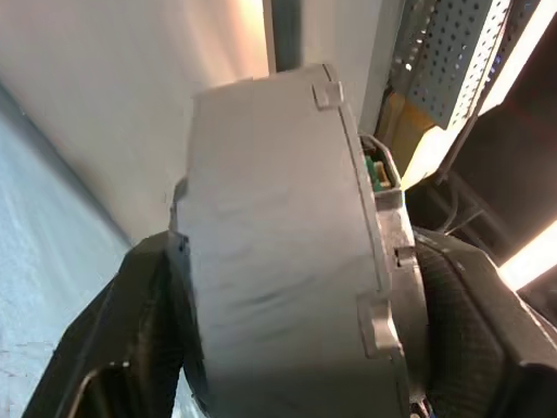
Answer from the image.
Prompt: what depth is pixel [164, 279] at
Roughly is fine. Tell me briefly.
Response: 3 inches from the camera.

Prompt: Tell me how far into the scene pixel [67, 182] sits, measured from the camera. Roughly is fine. Tell me briefly.
Response: Close to 24 inches.

Prompt: How far into the scene is pixel [305, 189], counting from the camera? Roughly is fine. Tell me briefly.
Response: Maybe 3 inches.

